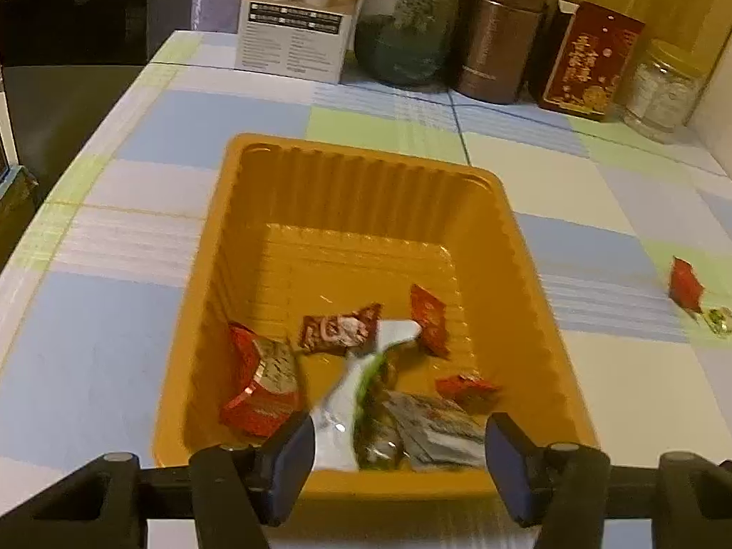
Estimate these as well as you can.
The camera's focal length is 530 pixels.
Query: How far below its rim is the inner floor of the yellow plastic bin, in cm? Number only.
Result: 6.4
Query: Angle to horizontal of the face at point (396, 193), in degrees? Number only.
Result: 75
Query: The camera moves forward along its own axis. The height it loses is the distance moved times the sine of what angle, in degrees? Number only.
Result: 44
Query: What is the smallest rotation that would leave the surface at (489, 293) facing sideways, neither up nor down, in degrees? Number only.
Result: 16
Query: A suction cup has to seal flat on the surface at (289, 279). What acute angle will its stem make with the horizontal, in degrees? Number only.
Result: 87
